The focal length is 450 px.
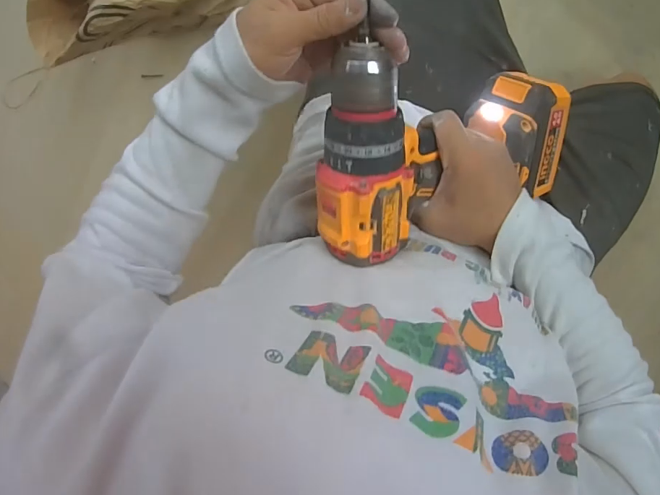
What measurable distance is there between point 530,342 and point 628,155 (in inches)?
11.92

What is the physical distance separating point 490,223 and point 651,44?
48.7 centimetres

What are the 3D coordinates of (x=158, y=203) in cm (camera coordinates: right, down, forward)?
(-12.3, -3.0, 30.0)

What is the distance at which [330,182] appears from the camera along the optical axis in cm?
28.8

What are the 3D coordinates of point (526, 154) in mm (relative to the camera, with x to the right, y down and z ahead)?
(175, -83, 365)

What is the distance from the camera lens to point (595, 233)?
1.415ft

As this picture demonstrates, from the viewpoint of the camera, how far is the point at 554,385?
0.292 metres

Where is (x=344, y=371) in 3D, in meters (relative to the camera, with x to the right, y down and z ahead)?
(0.007, 0.065, 0.226)

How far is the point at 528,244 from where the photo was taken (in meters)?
0.316

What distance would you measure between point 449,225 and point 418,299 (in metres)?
0.075

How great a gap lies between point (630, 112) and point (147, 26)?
2.274 ft

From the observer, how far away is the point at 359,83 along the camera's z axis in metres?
0.254

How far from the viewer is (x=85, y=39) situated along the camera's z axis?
48.9 cm

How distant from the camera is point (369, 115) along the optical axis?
10.26 inches

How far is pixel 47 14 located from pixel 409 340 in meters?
0.630

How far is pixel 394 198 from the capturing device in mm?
291

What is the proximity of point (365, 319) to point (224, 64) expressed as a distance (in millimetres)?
176

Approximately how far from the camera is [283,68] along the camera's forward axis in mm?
253
